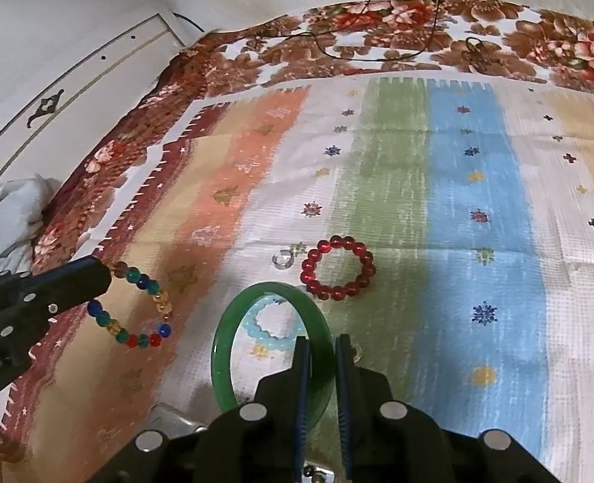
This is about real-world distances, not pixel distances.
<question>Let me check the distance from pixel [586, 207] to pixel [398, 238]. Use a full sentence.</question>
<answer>The distance of pixel [586, 207] from pixel [398, 238] is about 0.235 m.</answer>
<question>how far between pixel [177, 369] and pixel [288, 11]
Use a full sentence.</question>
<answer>As the crow flies, pixel [177, 369] to pixel [288, 11] is 1.081 m.</answer>
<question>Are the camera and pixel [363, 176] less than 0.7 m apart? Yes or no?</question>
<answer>yes</answer>
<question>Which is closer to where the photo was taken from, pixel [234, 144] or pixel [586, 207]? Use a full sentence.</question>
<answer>When pixel [234, 144] and pixel [586, 207] are compared by distance to the camera, the closer is pixel [586, 207].</answer>
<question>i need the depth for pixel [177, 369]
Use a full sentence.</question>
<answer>The z-distance from the camera to pixel [177, 369] is 0.294 m.</answer>
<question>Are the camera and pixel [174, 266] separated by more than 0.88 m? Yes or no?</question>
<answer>no</answer>
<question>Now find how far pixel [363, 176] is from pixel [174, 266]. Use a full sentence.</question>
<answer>Going straight from pixel [174, 266] to pixel [363, 176] covers 0.258 m.</answer>
